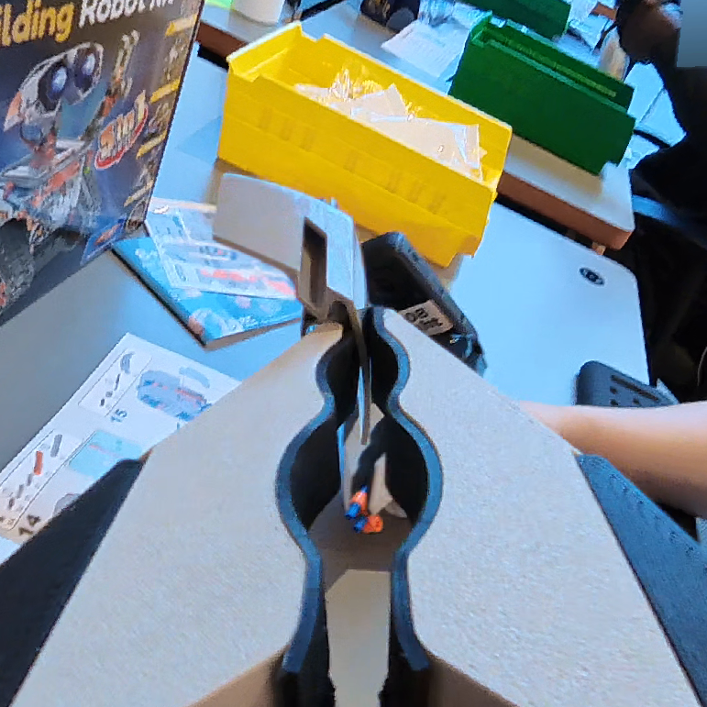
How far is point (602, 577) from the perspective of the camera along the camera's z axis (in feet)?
0.252

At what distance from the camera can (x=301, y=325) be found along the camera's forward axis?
24.00 inches

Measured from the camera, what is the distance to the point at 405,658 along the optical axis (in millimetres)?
71

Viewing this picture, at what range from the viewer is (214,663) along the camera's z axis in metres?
0.069

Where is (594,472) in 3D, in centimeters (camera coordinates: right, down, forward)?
(3.1, 1.6, 9.2)

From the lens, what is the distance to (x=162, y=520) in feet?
0.282

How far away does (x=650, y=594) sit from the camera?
0.075m

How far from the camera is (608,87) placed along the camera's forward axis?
4.097 feet

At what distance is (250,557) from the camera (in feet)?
0.266

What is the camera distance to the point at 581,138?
1.132m
